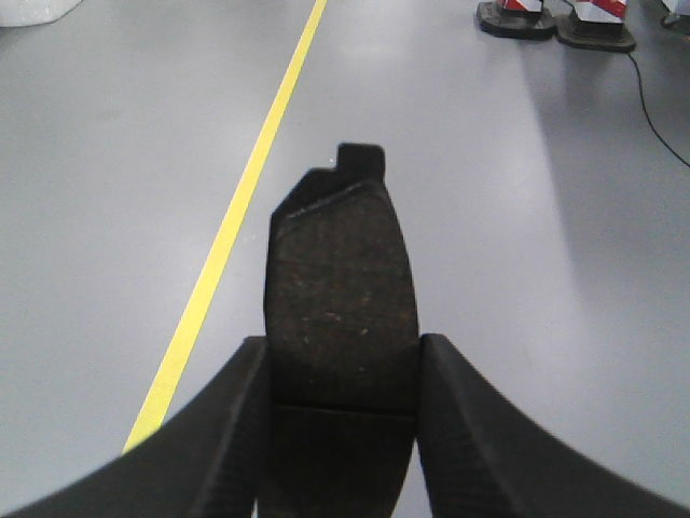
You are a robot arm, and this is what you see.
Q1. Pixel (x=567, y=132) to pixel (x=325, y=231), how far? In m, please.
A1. 2.12m

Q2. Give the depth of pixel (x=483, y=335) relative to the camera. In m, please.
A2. 1.34m

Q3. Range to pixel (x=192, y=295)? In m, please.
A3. 1.38m

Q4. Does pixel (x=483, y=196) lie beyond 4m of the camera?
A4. no

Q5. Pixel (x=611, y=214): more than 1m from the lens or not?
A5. yes

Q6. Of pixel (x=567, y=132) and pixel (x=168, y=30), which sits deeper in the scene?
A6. pixel (x=168, y=30)

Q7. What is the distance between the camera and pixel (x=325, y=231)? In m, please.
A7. 0.14m

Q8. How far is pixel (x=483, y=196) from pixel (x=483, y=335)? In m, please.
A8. 0.56m

